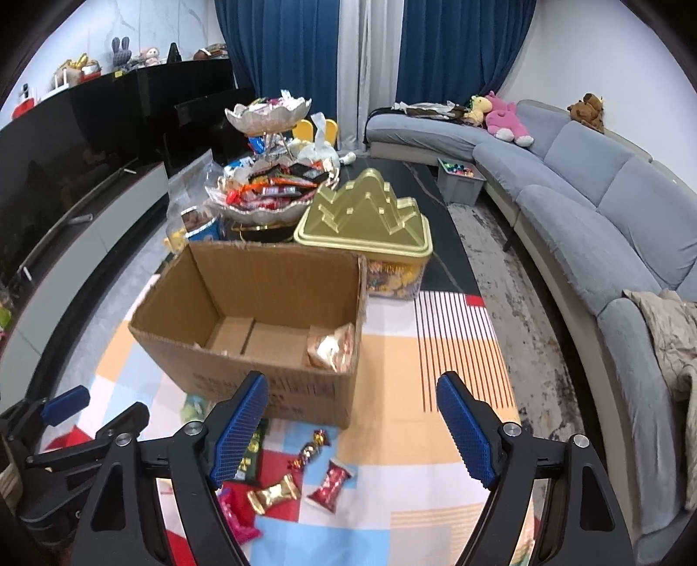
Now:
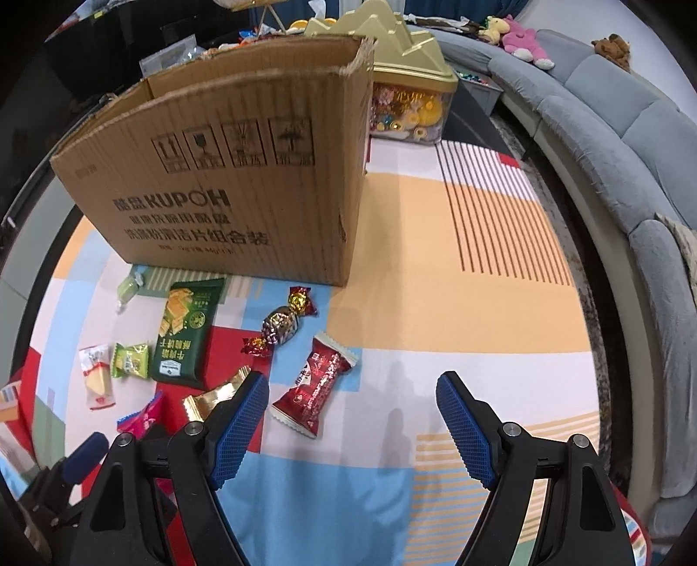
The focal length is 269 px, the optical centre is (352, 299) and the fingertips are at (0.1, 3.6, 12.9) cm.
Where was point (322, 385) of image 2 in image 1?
[335, 486]
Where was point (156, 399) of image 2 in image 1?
[226, 493]
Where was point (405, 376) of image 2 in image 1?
[386, 480]
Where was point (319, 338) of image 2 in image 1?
[332, 460]
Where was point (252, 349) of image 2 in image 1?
[293, 467]
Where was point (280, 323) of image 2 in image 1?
[310, 453]
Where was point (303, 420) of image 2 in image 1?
[325, 504]
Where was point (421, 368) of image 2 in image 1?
[396, 475]
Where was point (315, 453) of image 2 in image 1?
[332, 521]
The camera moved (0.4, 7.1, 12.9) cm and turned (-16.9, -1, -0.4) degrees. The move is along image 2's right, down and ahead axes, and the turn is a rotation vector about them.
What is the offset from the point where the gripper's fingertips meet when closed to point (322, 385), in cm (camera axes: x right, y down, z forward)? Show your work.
Same point in image 1: (335, 486)
Lens distortion: too large to triangulate
Depth ~ 15.4 cm
Right of the camera ~ -1.8 cm
Down from the camera ~ 5.1 cm
Offset = (right, down, depth) - fingertips = (-1.8, 5.1, 15.4) - (0.1, 3.6, 12.9) = (-1.9, 1.5, 2.5) cm
Between the fingers? no
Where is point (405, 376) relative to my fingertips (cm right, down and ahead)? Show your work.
Same point in image 1: (386, 480)
Lens distortion: too large to triangulate
Depth ~ 17.4 cm
Right of the camera ~ 3.6 cm
Down from the camera ~ 5.2 cm
Offset = (right, down, depth) - fingertips = (3.6, 5.2, 17.4) - (0.1, 3.6, 12.9) = (3.5, 1.6, 4.5) cm
Between the fingers? no
